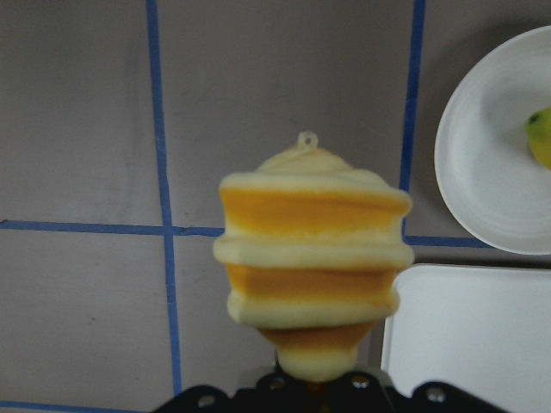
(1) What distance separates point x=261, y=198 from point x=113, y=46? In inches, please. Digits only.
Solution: 13.7
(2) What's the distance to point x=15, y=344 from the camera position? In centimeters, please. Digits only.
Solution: 48.6
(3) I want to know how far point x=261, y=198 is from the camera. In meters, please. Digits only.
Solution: 0.112
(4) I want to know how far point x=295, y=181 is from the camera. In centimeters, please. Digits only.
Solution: 11.0
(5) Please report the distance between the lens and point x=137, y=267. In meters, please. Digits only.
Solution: 0.444
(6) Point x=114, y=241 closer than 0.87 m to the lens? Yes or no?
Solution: Yes
